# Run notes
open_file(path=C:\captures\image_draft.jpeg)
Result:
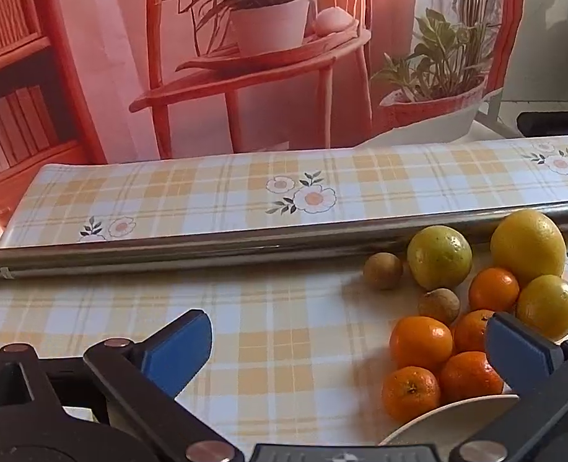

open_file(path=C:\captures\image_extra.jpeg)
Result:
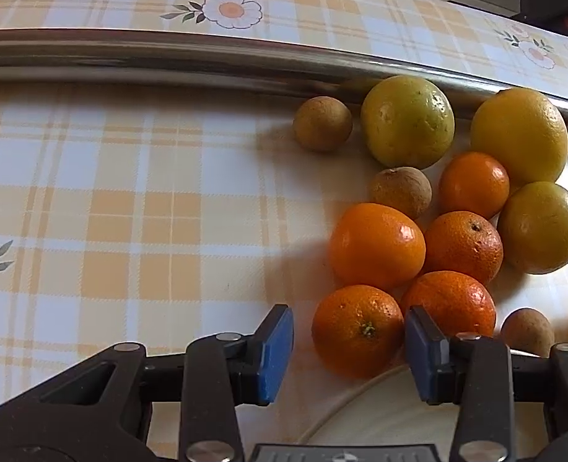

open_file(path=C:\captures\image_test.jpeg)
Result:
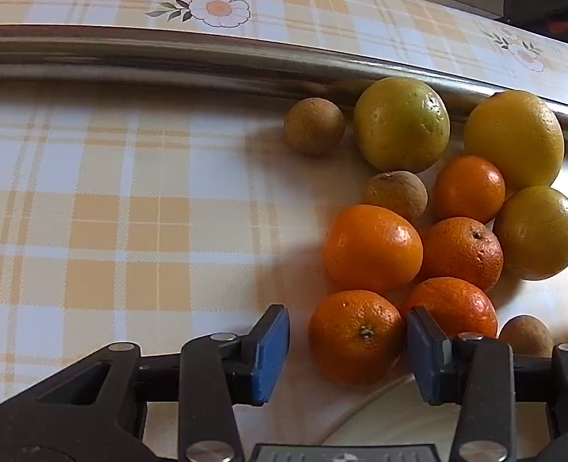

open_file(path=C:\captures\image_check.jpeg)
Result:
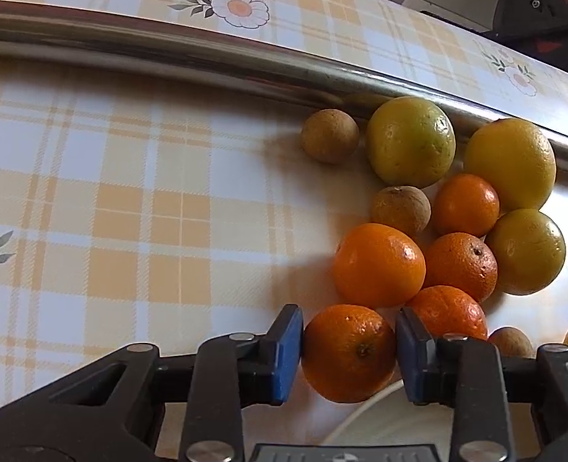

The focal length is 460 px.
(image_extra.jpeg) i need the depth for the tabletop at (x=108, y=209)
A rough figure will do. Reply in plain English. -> The tabletop at (x=108, y=209) is at a depth of 0.19m.
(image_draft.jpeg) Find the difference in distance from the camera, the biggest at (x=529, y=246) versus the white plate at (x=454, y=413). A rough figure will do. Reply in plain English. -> The biggest at (x=529, y=246) is farther from the camera than the white plate at (x=454, y=413) by 0.06m.
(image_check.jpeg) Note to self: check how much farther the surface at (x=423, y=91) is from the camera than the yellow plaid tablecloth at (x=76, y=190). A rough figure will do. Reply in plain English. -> From the viewpoint, the surface at (x=423, y=91) is farther than the yellow plaid tablecloth at (x=76, y=190) by approximately 0.07m.
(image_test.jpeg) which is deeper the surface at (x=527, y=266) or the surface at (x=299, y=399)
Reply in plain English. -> Of the pair the surface at (x=527, y=266) and the surface at (x=299, y=399), the one farther out is the surface at (x=527, y=266).
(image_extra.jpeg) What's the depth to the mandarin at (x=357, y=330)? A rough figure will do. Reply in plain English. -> Along the camera's viewing axis, the mandarin at (x=357, y=330) is 0.16m out.
